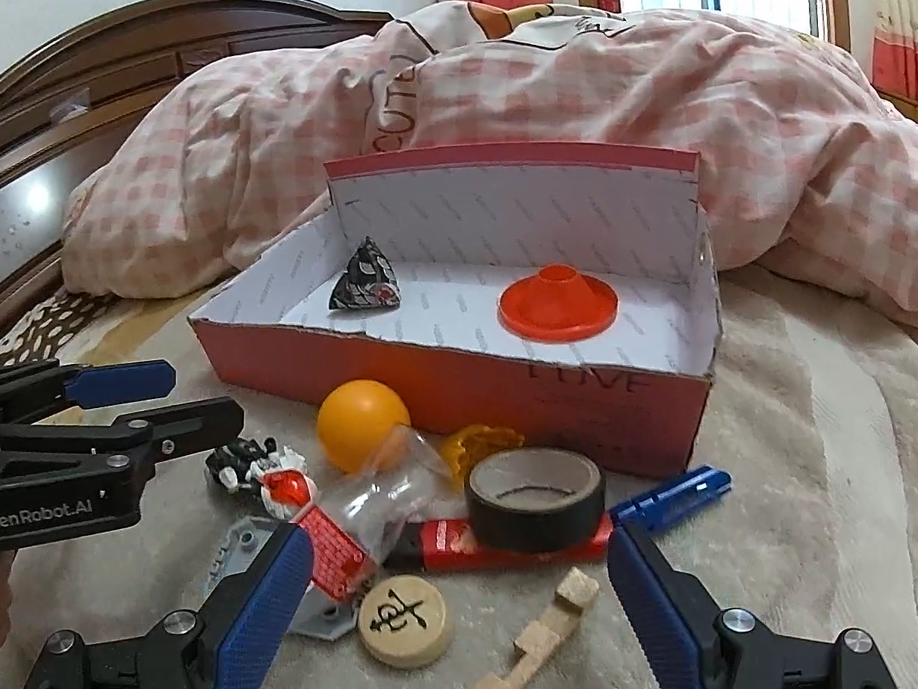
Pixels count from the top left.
> Given the black-and-white toy at (253, 465) and the pink checked quilt at (686, 128), return the one farther from the camera.
The pink checked quilt
> How wide is the orange-red disc at (559, 311) where the fingers would close on it? [inches]
Roughly 2.8 inches
> Is the open red box at (612, 420) nearer to the camera than the wooden stick at (507, 674), or the other way round?
The wooden stick
> Say the depth of the orange-red disc at (559, 311). [inches]
Roughly 9.8 inches
> nearer the camera? the dark patterned pouch at (363, 278) or the orange ball at (361, 424)
The orange ball
> I'd like the distance from the camera to the red flat packet at (455, 543). [inches]
Roughly 6.0 inches
